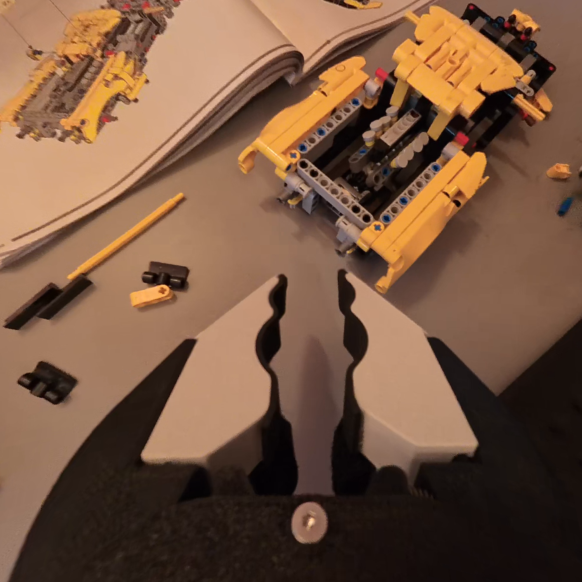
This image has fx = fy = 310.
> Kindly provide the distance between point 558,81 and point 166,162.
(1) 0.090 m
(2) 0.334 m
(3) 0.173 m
(2) 0.334 m
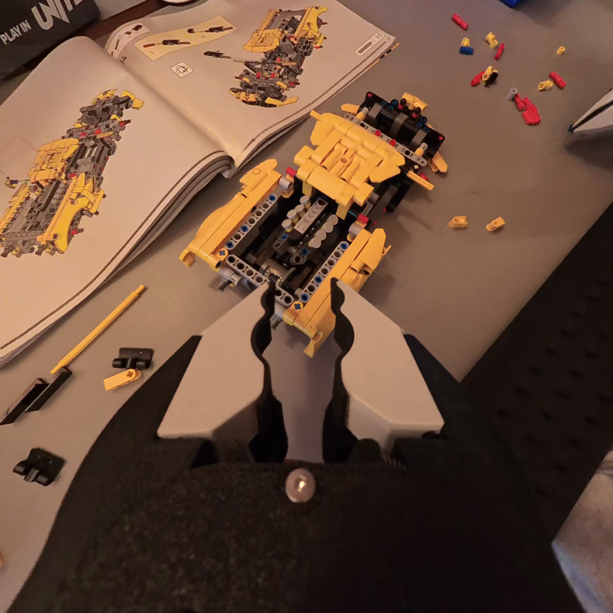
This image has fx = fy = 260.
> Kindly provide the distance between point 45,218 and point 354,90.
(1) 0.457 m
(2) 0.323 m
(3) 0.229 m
(2) 0.323 m
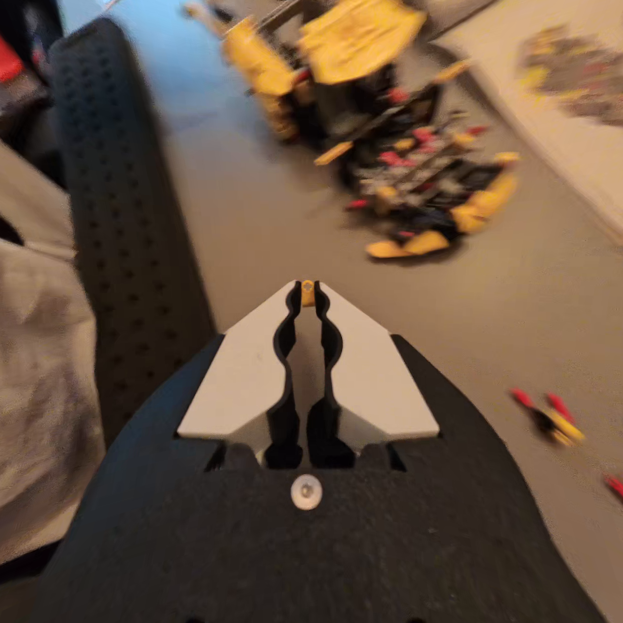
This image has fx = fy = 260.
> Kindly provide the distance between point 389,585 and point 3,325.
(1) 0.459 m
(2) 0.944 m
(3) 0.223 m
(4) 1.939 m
(3) 0.223 m
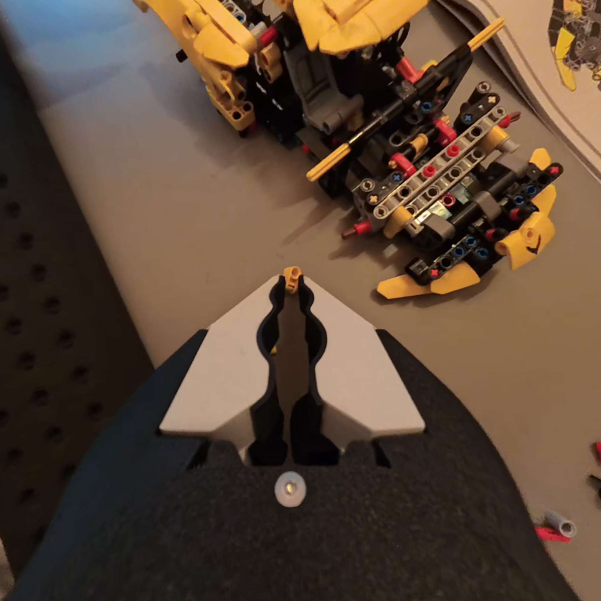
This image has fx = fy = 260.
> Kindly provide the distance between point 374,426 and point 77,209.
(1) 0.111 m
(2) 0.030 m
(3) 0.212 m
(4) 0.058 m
(3) 0.212 m
